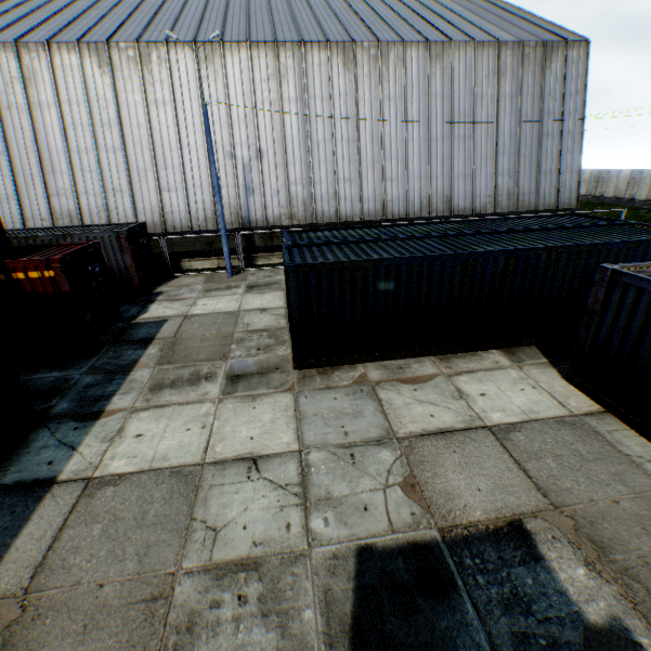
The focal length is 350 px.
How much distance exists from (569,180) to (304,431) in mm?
24829

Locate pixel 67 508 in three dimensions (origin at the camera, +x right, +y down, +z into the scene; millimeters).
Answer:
(-4427, 3137, 5977)

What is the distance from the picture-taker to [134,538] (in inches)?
215

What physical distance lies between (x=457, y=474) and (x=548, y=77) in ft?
83.6

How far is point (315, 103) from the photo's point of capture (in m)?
19.5

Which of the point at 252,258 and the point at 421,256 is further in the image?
the point at 252,258

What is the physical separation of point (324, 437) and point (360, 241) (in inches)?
248

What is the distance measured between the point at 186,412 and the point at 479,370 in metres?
7.55

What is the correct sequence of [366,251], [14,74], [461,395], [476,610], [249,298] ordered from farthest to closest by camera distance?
1. [14,74]
2. [249,298]
3. [366,251]
4. [461,395]
5. [476,610]

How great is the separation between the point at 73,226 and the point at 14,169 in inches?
235

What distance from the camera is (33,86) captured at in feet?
57.8

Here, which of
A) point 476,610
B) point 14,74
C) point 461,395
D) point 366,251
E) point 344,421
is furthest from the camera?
point 14,74

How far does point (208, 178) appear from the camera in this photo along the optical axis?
1954 cm

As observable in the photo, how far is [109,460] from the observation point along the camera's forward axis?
692 cm

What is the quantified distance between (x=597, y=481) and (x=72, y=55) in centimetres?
2693

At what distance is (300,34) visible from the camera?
1944 centimetres

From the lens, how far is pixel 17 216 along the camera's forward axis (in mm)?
18695

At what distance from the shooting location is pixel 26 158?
18.2 meters

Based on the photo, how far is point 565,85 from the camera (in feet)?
69.1

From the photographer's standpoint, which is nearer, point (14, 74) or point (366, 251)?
point (366, 251)

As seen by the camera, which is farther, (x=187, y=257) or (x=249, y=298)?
(x=187, y=257)

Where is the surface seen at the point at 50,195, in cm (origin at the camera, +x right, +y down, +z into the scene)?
(-1502, -710, 1870)

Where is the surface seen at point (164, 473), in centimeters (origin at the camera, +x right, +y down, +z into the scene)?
(-306, 280, 658)
